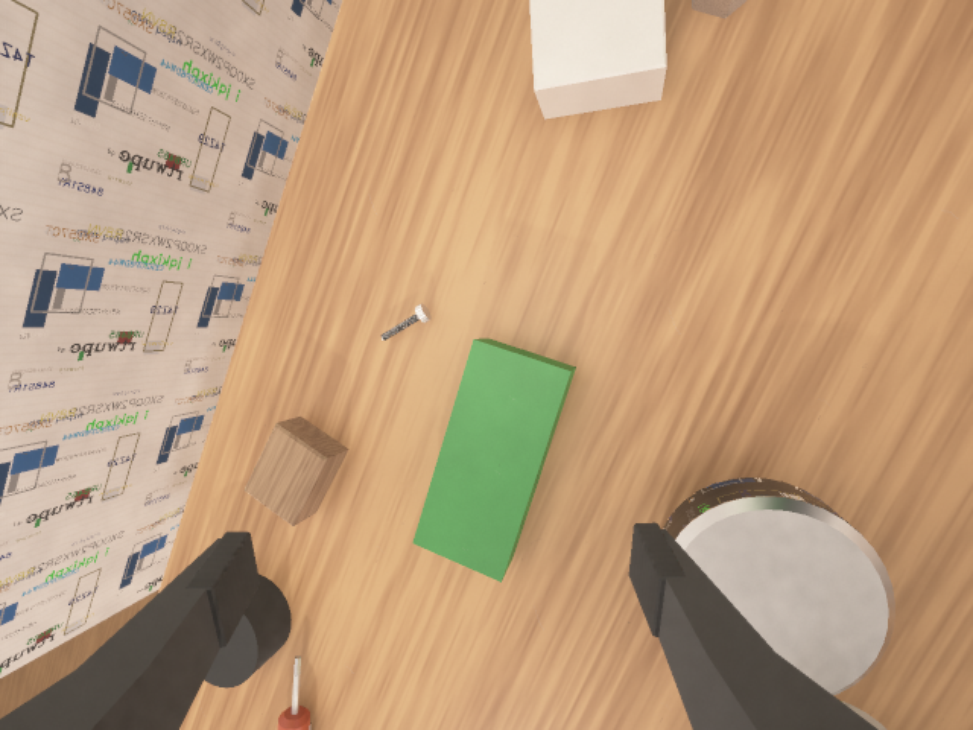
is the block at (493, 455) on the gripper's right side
yes

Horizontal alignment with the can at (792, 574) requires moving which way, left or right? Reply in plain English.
The answer is right.

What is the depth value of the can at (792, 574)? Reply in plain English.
Maybe 0.200 meters.

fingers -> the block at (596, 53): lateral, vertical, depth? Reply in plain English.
Head 0.058 meters right, 0.144 meters up and 0.121 meters forward.

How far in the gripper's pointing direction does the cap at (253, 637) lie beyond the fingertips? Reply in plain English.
That'd be 0.100 meters.

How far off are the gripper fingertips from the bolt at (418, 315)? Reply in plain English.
0.144 meters in a straight line.

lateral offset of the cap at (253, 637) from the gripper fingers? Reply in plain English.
0.111 meters left, roughly.

